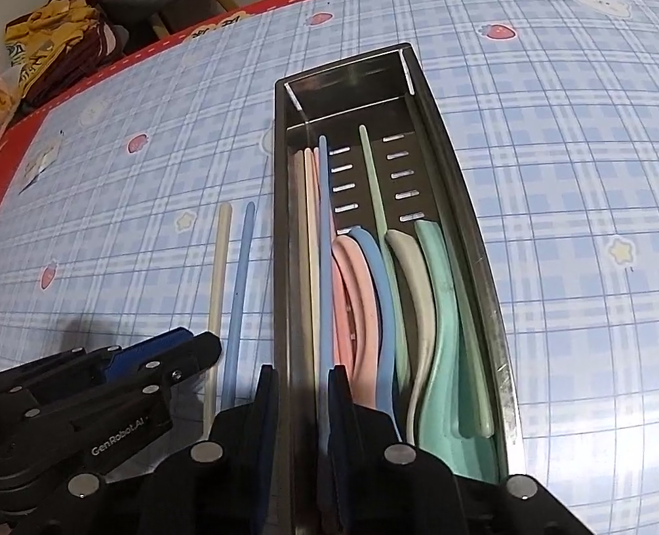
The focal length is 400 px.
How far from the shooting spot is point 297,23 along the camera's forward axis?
367 millimetres

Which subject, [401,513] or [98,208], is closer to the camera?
[401,513]

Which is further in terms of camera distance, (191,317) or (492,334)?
(191,317)

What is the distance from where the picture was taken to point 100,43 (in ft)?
2.215

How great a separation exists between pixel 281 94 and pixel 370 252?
0.127 meters

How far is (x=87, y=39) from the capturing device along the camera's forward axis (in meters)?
0.650

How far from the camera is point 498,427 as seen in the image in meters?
0.134

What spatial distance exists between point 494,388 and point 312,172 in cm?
17.1

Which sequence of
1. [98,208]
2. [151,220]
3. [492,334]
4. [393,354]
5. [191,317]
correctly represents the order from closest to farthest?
[492,334]
[393,354]
[191,317]
[151,220]
[98,208]

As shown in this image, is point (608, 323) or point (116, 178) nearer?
point (608, 323)

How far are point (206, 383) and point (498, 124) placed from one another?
0.242 m

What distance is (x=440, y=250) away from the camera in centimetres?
19.0

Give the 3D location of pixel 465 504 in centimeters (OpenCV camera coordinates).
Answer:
(2.9, 4.8, 6.9)

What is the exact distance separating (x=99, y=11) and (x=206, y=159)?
83.4 centimetres

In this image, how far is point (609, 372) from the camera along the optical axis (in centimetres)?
15.5

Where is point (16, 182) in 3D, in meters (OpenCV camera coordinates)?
(-0.462, -0.130, 0.459)

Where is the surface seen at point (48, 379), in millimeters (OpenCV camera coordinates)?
(-140, 56, 160)

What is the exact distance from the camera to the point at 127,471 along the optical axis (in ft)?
0.686

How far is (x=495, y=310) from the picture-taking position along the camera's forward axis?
0.493ft

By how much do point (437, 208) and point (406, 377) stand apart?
0.101 metres

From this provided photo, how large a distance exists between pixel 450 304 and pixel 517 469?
78mm

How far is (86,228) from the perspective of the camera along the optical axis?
0.329m

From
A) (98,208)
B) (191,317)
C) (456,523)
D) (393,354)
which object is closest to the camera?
(456,523)
